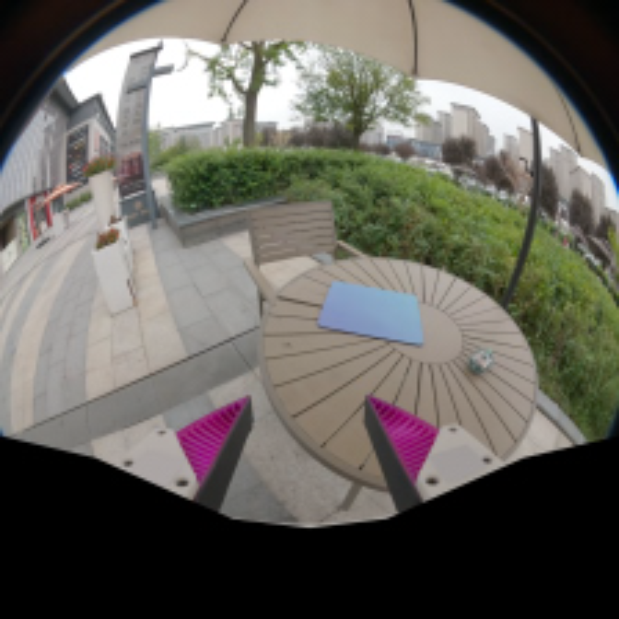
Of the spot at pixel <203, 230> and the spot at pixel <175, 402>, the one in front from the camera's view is the spot at pixel <175, 402>.
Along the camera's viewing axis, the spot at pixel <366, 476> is thirty centimetres out.
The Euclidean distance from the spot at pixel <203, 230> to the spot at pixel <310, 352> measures two hundred ninety-four centimetres.
